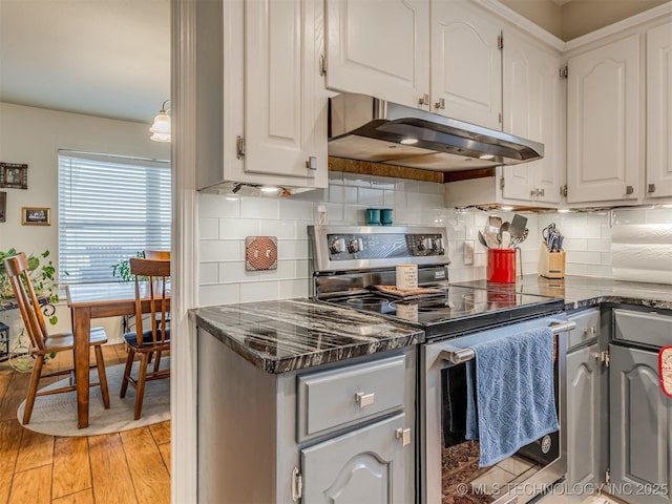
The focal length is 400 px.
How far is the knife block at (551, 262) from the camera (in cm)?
237.5
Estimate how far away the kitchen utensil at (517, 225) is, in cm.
231.2
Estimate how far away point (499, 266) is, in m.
2.172
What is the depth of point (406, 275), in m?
1.718
